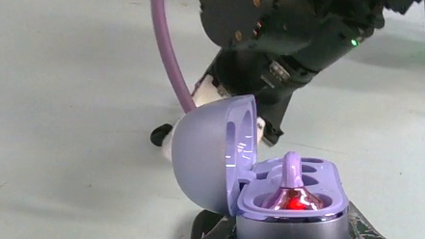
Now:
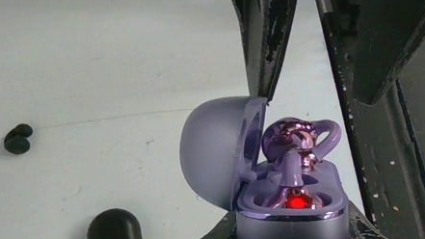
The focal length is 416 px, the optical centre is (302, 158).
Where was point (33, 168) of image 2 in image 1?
[165, 160]
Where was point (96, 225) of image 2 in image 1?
[202, 217]
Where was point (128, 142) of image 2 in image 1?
hidden
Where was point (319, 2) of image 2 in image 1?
out of view
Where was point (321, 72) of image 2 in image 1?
[420, 140]
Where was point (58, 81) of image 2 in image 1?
hidden
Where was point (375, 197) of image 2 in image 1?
out of view
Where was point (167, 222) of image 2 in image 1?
hidden
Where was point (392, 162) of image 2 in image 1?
out of view
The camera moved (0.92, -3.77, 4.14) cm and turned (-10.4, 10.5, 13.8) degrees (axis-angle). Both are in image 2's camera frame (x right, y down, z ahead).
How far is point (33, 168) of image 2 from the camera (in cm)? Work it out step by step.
In image 1: (165, 160)
Lens distortion: small
Corrected for the turn = (165, 160) rotated by (10.4, -10.5, -13.8) degrees = (68, 127)
Shift in y = 127 - 168 = -41 px
Pixels from centre = 127 - 158 = -31 px
Depth = (focal length · move down - pixels from centre · move ahead) / shift = (416 · (-3.77) - (-31) · 4.14) / (-41) = (-1568.32 - (-128.34)) / (-41) = -1439.98 / (-41) = 35.1 cm
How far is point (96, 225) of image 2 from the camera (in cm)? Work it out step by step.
In image 1: (202, 217)
Lens distortion: small
Corrected for the turn = (202, 217) rotated by (10.4, -10.5, -13.8) degrees = (128, 175)
Shift in y = 175 - 225 = -50 px
Pixels from centre = 175 - 158 = 17 px
Depth = (focal length · move down - pixels from centre · move ahead) / shift = (416 · (-3.77) - 17 · 4.14) / (-50) = (-1568.32 - 70.38) / (-50) = -1638.7 / (-50) = 32.8 cm
